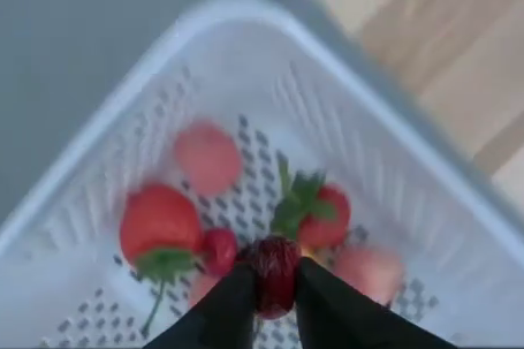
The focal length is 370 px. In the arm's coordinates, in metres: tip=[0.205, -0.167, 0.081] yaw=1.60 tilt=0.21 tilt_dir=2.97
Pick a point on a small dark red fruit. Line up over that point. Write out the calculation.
Small dark red fruit: at (271, 271)
Going straight down, the gripper lands at: (272, 275)
Offset right in the picture ≈ -0.001 m
Offset up in the picture ≈ 0.003 m
Picture right, in the arm's axes = (cos(yaw), sin(yaw)) = (cos(1.60), sin(1.60)) = (-0.029, 1.000)
Picture up, in the arm's axes = (-sin(yaw), cos(yaw)) = (-1.000, -0.029)
Move = offset right × picture right + offset up × picture up = -0.001 × (-0.029, 1.000) + 0.003 × (-1.000, -0.029) = (-0.003, -0.001) m
Target = tip + move = (0.205, -0.167) + (-0.003, -0.001) = (0.202, -0.168) m
Distance to move = √((-0.003)² + (-0.001)²) = 0.003 m
Lined up already (within 0.02 m)? 0.003 < 0.02, so yes
